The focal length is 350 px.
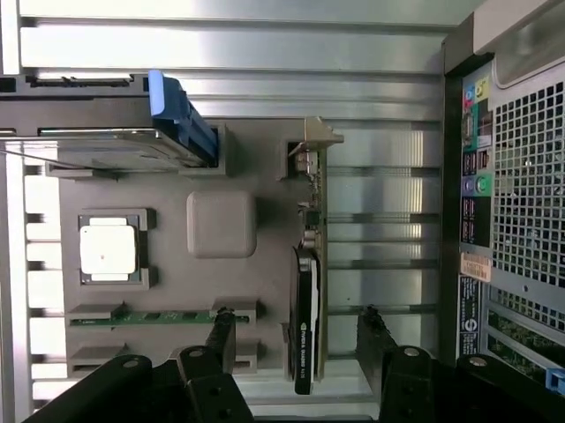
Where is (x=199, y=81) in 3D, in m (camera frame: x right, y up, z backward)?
(-0.067, 0.111, -0.285)

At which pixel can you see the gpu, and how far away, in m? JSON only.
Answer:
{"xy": [305, 300], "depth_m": 0.214}

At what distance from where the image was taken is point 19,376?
0.956 feet

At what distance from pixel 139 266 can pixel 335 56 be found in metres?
0.234

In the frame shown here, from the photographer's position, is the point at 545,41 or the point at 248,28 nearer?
the point at 545,41

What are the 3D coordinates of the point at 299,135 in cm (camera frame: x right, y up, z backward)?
(1.5, 6.6, -28.6)

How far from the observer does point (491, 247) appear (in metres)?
0.242

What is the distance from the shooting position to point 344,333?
0.300 m

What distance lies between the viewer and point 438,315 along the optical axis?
0.954ft

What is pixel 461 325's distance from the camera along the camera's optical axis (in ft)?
0.936

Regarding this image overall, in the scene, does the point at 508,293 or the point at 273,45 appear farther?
the point at 273,45

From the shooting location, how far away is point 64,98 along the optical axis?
13.3 cm

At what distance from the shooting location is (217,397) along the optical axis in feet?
0.270

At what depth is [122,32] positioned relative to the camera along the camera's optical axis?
281 millimetres

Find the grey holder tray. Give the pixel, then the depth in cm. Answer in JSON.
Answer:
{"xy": [220, 225], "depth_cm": 14.6}

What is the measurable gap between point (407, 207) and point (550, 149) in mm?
116

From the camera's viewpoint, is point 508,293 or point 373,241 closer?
point 508,293

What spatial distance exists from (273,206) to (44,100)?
0.181 meters

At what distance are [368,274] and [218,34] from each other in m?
0.236
